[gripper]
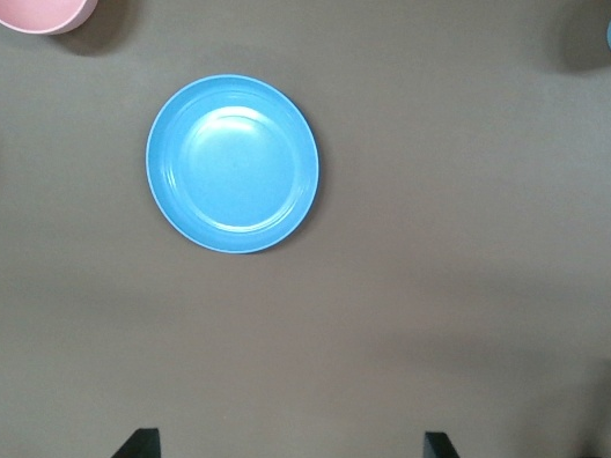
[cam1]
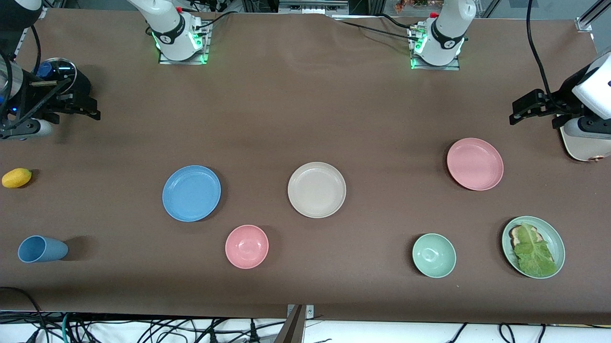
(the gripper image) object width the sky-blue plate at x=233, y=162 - 200 mm
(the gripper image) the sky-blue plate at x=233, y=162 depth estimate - 523 mm
